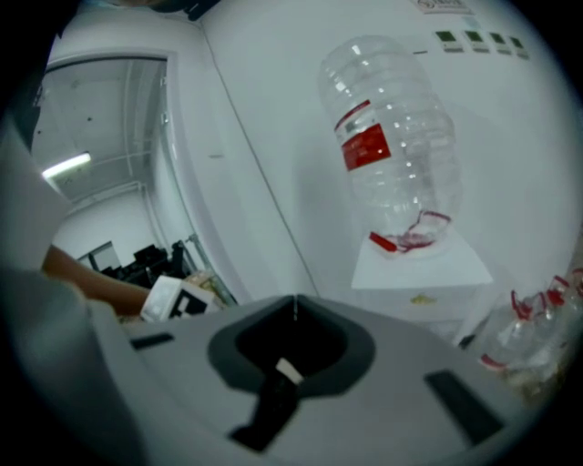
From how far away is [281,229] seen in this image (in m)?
0.684

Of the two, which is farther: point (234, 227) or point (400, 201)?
point (234, 227)

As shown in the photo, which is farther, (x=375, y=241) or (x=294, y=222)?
(x=294, y=222)

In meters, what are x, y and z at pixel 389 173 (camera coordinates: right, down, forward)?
(0.178, -0.107, 0.213)

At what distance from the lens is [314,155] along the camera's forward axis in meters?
0.460

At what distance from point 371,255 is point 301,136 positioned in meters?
0.464

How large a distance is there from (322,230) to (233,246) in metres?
0.482

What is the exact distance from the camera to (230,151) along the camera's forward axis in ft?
2.137

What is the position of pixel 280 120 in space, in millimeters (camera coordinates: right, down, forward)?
(-53, -443, 460)

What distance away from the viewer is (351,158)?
25.3cm

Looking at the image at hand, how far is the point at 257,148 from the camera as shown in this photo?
1.856ft

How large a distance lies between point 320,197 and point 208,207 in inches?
21.47

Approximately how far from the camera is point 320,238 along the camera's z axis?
593 millimetres

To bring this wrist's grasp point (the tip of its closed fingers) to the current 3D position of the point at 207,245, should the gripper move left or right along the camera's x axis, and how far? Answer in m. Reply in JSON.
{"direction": "left", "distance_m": 0.419}

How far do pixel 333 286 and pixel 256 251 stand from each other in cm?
49.3

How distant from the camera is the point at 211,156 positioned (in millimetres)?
631

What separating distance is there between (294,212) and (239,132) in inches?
19.70

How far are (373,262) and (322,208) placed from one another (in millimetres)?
302

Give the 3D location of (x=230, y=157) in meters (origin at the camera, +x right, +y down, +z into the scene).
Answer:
(-0.342, -0.408, 0.662)

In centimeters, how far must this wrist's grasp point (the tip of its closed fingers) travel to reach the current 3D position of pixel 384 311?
27.4

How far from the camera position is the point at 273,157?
54.6 cm

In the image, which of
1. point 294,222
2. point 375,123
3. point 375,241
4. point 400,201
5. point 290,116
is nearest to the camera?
point 375,123

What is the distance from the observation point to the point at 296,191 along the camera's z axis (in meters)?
0.559

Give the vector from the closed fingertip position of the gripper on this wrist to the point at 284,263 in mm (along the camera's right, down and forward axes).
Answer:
(-43, 135, 675)

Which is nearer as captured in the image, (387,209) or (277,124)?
(387,209)

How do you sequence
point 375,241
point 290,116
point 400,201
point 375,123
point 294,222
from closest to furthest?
point 375,123
point 400,201
point 375,241
point 290,116
point 294,222

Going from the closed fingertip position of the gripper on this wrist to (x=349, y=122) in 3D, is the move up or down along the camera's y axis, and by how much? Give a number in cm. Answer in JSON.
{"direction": "up", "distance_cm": 25.6}
